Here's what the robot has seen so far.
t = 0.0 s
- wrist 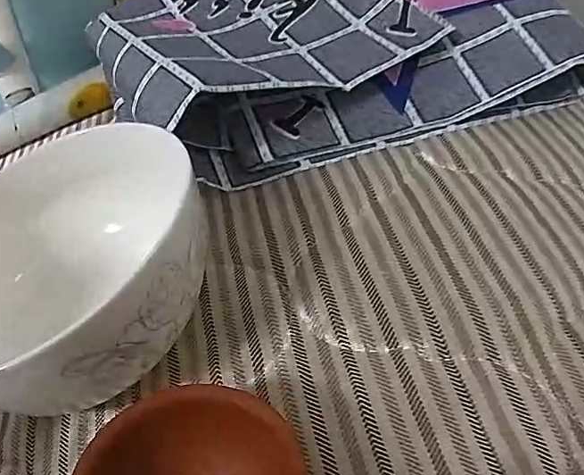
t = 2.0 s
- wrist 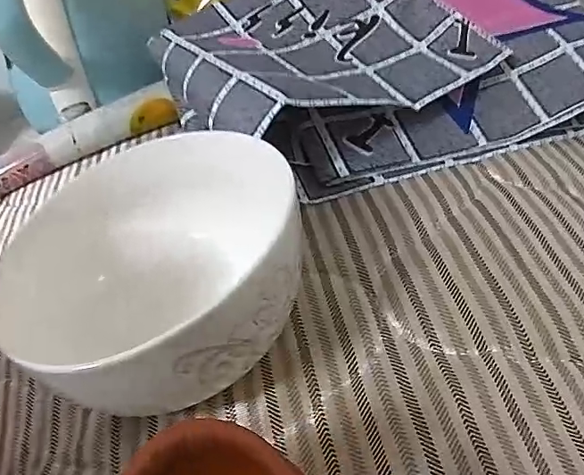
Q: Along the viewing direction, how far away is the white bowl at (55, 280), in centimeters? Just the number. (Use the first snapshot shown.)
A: 22
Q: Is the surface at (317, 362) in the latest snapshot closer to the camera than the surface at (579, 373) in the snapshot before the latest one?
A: No.
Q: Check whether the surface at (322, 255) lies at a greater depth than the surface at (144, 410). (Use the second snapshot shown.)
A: Yes.
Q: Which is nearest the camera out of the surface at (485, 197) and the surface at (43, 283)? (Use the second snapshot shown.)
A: surface at (43, 283)
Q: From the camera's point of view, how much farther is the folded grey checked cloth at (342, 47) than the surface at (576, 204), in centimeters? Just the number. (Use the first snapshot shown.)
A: 7
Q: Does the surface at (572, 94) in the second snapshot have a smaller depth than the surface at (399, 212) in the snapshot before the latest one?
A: No.
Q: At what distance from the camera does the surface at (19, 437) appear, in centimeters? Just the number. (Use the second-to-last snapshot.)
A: 19
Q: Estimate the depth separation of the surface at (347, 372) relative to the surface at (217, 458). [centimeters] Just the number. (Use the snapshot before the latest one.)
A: 3
